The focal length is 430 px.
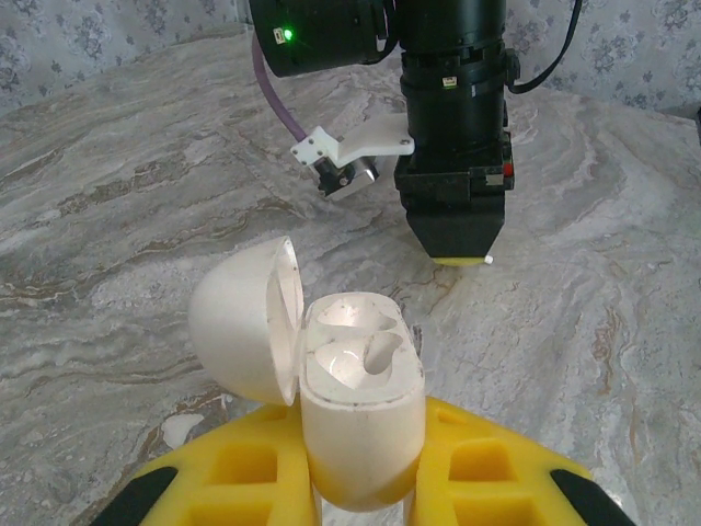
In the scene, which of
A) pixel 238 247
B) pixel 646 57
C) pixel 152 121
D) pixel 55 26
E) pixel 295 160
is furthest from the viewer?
pixel 646 57

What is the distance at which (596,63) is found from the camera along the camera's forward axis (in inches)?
23.53

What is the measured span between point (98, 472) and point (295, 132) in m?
0.216

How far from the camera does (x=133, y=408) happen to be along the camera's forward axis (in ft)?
0.780

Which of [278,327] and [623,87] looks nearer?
[278,327]

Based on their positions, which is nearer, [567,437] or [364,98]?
[567,437]

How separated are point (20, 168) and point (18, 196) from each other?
0.161ft

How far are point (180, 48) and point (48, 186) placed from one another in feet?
1.132

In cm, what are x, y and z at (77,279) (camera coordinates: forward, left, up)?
(30.2, 19.8, -1.2)

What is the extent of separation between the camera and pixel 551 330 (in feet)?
0.943

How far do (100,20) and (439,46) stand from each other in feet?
1.782

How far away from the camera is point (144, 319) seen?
0.921ft

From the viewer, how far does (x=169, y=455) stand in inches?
2.59

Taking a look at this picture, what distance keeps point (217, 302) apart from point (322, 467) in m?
0.030

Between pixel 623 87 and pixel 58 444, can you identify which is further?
pixel 623 87

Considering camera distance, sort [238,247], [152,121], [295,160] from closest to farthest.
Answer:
[238,247]
[295,160]
[152,121]

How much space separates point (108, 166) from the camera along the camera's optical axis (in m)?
0.403

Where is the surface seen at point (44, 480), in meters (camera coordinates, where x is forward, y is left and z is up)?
(0.210, 0.154, -0.107)

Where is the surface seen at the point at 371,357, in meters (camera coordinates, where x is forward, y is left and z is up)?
(0.075, -0.003, -0.016)

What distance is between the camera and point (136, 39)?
23.81 inches

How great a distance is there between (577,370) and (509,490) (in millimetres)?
243

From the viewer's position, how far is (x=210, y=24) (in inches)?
28.36

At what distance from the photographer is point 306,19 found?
210 mm
